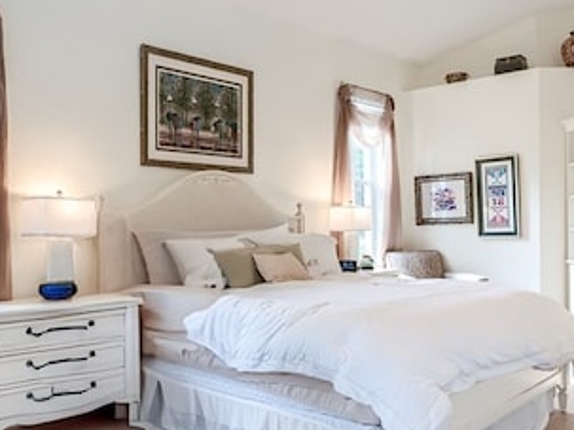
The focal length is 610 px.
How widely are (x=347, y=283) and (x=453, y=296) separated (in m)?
0.83

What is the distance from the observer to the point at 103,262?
12.4 ft

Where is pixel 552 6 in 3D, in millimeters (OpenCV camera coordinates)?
(2454, -1931, 5859)

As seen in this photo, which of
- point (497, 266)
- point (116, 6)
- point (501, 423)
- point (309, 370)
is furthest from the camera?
point (497, 266)

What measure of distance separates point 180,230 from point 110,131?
81cm

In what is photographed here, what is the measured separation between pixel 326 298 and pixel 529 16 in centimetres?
436

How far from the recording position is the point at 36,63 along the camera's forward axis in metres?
3.55

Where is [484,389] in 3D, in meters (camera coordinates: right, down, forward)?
(0.86, 0.76, 2.70)

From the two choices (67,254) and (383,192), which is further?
(383,192)

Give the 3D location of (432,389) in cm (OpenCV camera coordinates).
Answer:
(53, 64, 224)

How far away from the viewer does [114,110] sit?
3.95m

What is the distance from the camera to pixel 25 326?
9.62 feet

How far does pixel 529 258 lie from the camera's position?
5786 millimetres

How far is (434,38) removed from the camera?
6187mm

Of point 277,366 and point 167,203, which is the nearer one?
point 277,366

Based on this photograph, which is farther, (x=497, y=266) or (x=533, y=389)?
(x=497, y=266)

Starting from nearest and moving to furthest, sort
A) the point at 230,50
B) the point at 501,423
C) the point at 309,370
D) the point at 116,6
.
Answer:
the point at 309,370 < the point at 501,423 < the point at 116,6 < the point at 230,50

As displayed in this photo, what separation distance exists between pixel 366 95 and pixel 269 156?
1.42 m

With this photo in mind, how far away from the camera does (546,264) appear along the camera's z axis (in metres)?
5.70

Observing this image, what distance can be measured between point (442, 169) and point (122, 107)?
3.61 metres

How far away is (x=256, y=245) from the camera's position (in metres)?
4.08

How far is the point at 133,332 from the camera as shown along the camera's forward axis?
10.9ft

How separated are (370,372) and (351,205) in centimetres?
331
